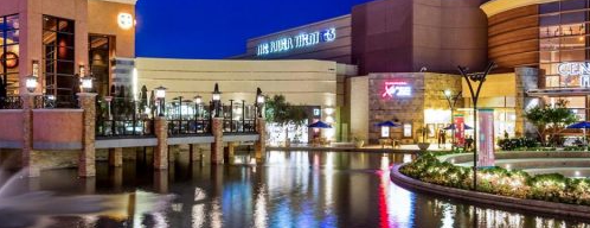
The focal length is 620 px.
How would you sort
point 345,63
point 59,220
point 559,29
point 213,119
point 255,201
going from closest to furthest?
point 59,220, point 255,201, point 213,119, point 559,29, point 345,63

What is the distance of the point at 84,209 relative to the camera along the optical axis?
1869 centimetres

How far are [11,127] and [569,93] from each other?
40.0 meters

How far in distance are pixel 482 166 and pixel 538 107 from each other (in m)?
24.5

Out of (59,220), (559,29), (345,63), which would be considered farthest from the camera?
(345,63)

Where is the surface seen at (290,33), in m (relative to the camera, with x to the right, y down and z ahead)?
(-0.50, -9.77, 76.13)

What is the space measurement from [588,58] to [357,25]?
23085 millimetres

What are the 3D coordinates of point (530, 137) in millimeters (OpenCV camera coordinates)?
(18348, 1804, 48488)

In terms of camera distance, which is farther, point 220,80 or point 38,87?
point 220,80

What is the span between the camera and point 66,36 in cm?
3774

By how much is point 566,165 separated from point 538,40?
21.4 metres

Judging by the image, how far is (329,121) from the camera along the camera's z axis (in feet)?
190

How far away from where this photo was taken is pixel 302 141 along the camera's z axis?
187 ft

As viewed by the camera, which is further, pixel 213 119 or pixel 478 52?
pixel 478 52

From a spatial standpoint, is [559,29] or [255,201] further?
[559,29]

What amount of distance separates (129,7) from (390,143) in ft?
80.3

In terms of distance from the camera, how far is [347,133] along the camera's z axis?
59.9 metres

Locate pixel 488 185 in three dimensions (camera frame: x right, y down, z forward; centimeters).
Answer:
(669, 248, 2148)

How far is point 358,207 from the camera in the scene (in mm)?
19411

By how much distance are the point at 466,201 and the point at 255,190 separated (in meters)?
7.67

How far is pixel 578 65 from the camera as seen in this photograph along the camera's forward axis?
159ft

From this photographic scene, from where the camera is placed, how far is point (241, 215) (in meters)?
17.6

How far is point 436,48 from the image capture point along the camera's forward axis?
58.6 meters
